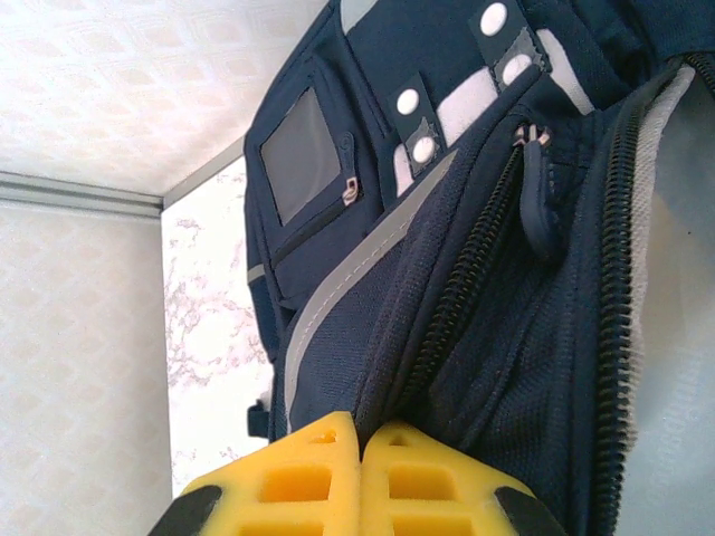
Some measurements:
Measured point to point, the surface at x=44, y=352 and the surface at x=219, y=295 are 261 mm apart.
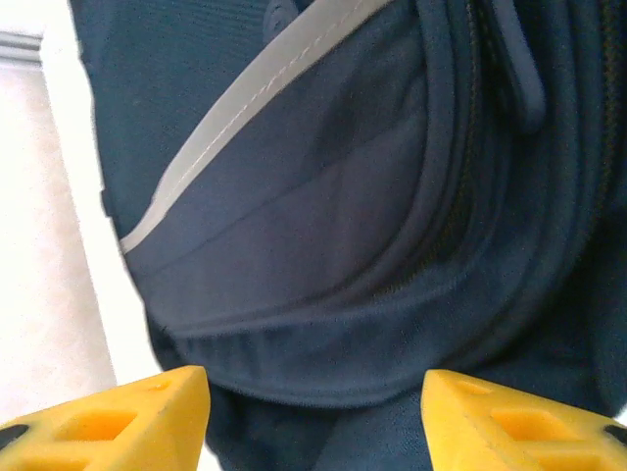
Measured point to point, the surface at x=548, y=108 and the surface at x=114, y=434 are 106 mm apart.
